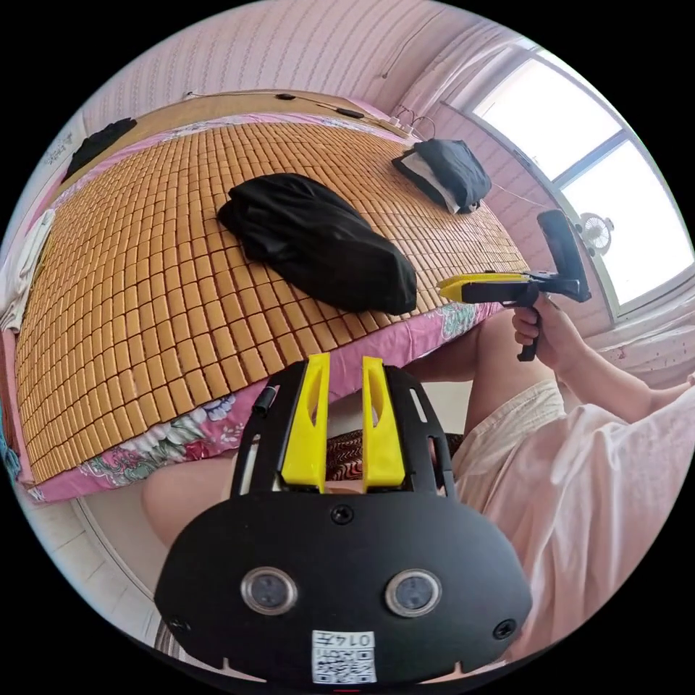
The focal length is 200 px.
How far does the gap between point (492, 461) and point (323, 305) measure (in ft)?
1.087

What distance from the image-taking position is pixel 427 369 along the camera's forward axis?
2.056ft

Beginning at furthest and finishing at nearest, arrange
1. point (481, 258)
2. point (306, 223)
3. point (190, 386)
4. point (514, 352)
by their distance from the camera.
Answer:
point (481, 258), point (514, 352), point (306, 223), point (190, 386)

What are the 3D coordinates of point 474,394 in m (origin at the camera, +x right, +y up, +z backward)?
(0.260, -0.085, -0.373)

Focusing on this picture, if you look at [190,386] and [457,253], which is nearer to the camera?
[190,386]

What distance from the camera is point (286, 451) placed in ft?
0.221

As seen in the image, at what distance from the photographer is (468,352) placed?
0.486 meters

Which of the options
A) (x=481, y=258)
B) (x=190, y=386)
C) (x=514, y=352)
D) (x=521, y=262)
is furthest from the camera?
(x=521, y=262)

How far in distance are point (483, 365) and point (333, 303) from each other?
355 mm

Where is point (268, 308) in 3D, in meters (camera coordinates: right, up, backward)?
(-0.100, 0.056, -0.234)

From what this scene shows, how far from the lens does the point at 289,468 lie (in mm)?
62

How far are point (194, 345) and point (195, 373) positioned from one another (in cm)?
3.3

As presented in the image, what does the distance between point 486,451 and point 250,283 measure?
16.40 inches

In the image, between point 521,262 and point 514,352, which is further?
point 521,262

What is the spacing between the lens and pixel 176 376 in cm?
17.5

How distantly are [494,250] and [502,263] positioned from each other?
0.189ft

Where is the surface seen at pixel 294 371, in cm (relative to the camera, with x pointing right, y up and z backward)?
(-2.9, -0.9, -10.3)

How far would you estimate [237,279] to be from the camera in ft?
0.748

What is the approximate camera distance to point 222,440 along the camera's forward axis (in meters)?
0.190

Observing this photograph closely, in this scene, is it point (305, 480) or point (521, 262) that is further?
point (521, 262)

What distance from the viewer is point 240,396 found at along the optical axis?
0.659 ft

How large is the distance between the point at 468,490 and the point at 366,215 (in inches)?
19.88

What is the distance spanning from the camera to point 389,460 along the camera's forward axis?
0.066m
